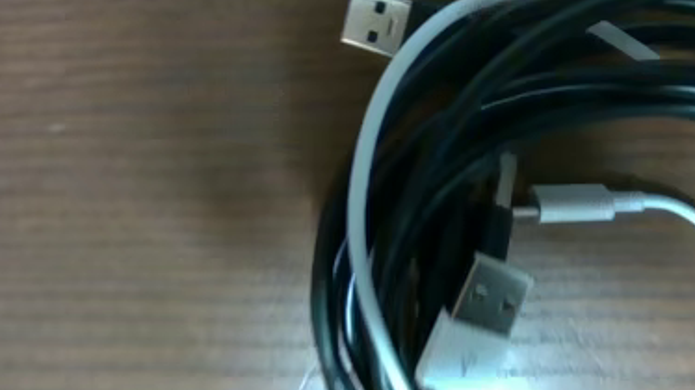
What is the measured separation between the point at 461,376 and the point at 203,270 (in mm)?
71

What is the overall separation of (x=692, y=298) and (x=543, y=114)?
0.201 ft

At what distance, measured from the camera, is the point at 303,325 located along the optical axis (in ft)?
0.478

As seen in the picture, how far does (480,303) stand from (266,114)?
0.066 m

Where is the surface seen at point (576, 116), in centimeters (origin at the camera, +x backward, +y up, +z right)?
(-11.2, 1.5, 4.4)

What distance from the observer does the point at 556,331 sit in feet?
0.449

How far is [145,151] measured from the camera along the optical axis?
0.478 feet

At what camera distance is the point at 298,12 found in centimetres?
13.6

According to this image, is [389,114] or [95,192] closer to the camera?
[389,114]

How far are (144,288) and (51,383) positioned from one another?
3.6 cm

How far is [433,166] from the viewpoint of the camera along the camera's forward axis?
0.357 feet

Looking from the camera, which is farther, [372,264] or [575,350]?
[575,350]

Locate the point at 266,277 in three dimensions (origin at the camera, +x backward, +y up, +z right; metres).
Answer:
(-0.145, -0.020, -0.019)

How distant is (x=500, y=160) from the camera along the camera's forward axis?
0.120 m

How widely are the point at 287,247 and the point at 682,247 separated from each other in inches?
3.62

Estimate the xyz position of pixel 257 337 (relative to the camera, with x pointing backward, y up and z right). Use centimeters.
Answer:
(-14.8, -3.4, -2.1)

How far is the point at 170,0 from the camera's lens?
140 millimetres

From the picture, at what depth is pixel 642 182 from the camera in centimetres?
13.0

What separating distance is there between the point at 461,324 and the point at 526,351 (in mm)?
44

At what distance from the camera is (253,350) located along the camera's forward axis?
148mm

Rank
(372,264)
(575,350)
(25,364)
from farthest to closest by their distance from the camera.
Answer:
(25,364) → (575,350) → (372,264)

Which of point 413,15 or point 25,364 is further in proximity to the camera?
point 25,364

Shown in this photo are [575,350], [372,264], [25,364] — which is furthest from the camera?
[25,364]
